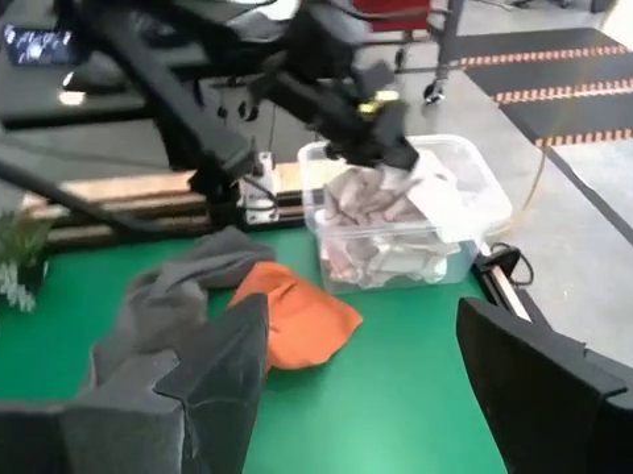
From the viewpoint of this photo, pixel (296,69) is 17.8 inches away.
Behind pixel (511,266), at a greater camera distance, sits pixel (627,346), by 33.7 inches.
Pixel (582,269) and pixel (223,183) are 66.4 inches apart.
